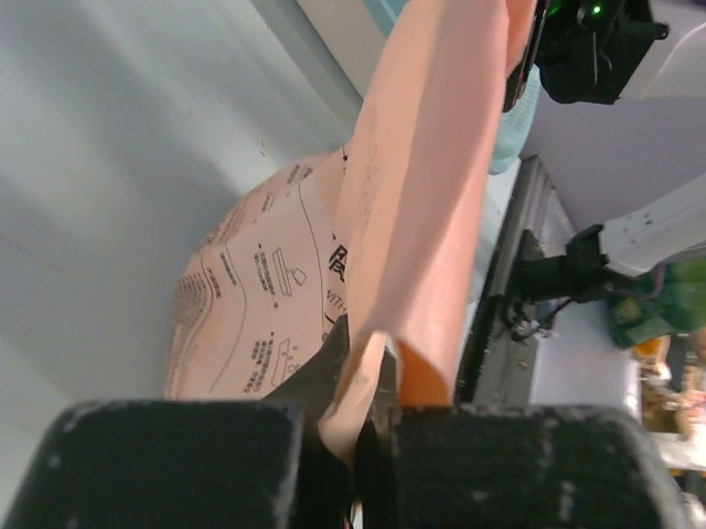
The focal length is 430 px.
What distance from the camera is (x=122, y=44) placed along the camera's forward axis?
0.960ft

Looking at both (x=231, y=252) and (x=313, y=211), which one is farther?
(x=231, y=252)

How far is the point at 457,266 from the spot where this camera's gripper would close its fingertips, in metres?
0.089

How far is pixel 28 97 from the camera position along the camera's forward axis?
0.245 metres

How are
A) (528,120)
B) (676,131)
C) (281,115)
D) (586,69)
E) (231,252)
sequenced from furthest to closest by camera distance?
(676,131) > (528,120) > (281,115) > (586,69) > (231,252)

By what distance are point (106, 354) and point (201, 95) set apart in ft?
0.663

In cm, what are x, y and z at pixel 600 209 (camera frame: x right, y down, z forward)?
(49.4, -11.8, 86.7)

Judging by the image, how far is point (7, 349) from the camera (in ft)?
0.708

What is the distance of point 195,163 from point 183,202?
0.033 metres

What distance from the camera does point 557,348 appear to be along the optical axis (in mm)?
704

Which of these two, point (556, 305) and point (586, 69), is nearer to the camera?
point (586, 69)

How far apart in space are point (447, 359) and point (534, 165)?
0.854 meters

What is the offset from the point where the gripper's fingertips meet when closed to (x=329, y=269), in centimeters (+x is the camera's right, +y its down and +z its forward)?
(-0.9, -1.7, 2.1)

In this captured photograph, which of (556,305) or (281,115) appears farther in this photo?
(556,305)

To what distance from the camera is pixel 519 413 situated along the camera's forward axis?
3.4 cm

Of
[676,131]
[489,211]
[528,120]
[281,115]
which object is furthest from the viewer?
[676,131]

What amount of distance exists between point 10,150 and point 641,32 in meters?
0.392

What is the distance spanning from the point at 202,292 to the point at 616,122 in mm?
785

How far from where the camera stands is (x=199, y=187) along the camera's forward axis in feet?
1.021

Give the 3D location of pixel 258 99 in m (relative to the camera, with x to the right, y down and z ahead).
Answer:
(-0.084, -0.145, 0.369)

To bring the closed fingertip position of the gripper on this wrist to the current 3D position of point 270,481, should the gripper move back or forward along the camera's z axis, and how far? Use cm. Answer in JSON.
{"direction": "back", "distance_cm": 11.7}

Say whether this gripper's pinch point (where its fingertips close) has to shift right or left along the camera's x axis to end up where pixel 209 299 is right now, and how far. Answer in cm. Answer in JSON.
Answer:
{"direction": "left", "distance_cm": 7.6}

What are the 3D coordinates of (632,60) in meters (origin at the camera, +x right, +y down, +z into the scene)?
(0.191, -0.144, 0.295)

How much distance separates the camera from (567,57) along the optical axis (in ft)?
0.956

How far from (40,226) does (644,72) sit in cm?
40.2

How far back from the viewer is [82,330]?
0.241m

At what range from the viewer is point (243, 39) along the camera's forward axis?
37.1 centimetres
